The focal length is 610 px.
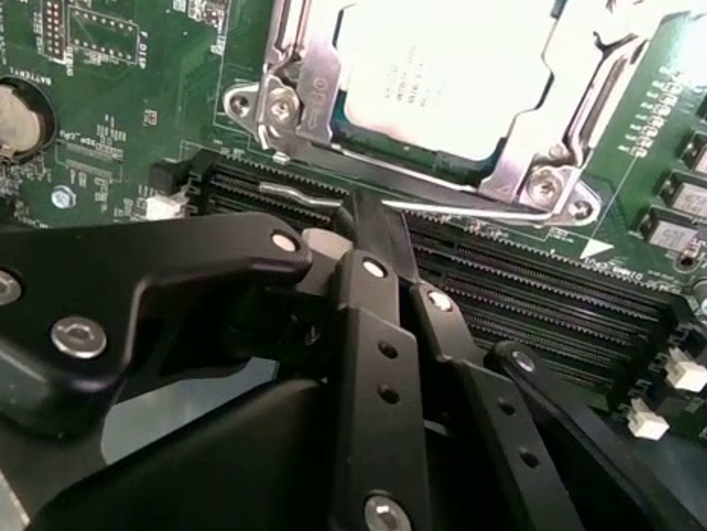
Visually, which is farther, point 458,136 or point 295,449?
point 458,136

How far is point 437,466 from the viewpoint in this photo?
0.283 feet

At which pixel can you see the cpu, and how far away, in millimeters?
[447,43], 137 millimeters

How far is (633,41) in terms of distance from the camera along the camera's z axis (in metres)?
0.134

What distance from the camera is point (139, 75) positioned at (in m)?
0.161

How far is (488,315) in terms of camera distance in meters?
0.180

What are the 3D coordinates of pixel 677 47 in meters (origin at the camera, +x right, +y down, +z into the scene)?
(0.072, -0.048, 0.137)

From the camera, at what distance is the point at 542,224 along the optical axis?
16.3 centimetres

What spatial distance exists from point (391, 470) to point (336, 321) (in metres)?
0.035

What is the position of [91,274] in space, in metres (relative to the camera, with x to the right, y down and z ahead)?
(-0.035, 0.001, 0.080)

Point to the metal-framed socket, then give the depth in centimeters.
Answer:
(297, 79), 15.0 centimeters

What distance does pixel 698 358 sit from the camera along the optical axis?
15.8 cm

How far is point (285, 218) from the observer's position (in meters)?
0.174

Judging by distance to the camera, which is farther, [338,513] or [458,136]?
[458,136]

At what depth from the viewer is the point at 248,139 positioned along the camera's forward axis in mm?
165

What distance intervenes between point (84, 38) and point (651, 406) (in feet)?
0.612

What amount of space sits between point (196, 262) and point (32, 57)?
11.3cm

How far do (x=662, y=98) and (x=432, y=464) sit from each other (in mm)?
107

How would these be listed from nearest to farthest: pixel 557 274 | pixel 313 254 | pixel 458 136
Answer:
pixel 313 254 < pixel 458 136 < pixel 557 274
